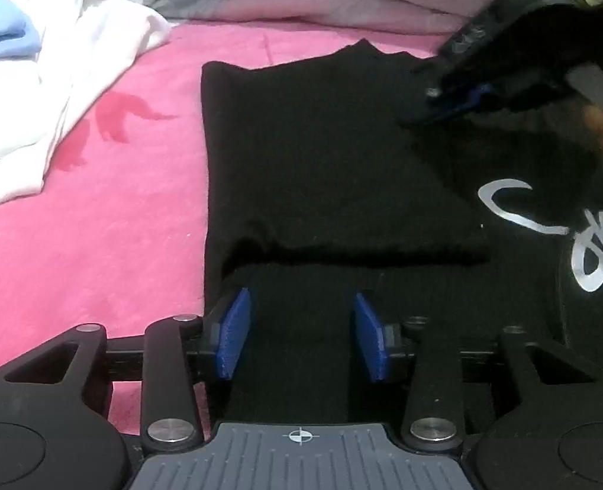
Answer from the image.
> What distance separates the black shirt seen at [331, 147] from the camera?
22.6 cm
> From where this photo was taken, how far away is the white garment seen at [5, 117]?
21.5 cm
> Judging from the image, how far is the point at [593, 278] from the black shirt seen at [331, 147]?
14.7 cm
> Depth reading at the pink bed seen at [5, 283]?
15.6 cm
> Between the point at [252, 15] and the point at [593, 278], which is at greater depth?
The point at [252, 15]
